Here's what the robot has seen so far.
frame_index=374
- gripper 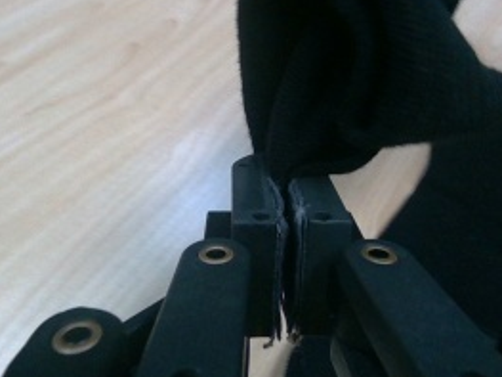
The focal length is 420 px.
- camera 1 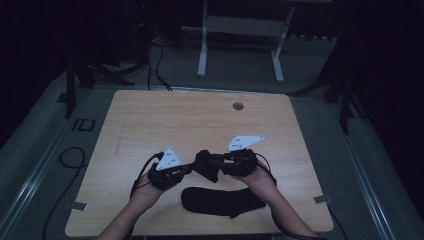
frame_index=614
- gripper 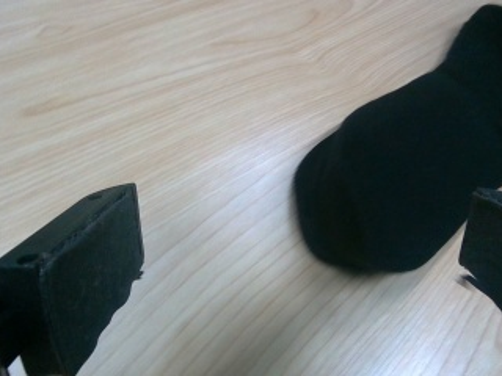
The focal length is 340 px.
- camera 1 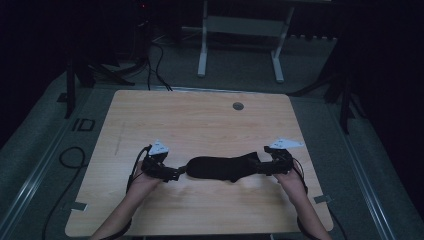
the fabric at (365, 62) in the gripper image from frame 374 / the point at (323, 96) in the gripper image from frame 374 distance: 1.4 centimetres
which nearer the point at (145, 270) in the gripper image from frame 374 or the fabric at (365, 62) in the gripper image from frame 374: the fabric at (365, 62) in the gripper image from frame 374
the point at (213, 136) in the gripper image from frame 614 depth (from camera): 18.5 centimetres
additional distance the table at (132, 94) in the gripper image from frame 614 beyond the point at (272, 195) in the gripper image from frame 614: 2.6 centimetres
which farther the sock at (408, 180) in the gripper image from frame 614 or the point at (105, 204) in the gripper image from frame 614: the sock at (408, 180) in the gripper image from frame 614
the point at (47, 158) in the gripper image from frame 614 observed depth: 16.5 centimetres
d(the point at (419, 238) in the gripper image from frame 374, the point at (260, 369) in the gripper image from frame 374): 10.6 centimetres
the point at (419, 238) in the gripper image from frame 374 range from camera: 22.0 centimetres
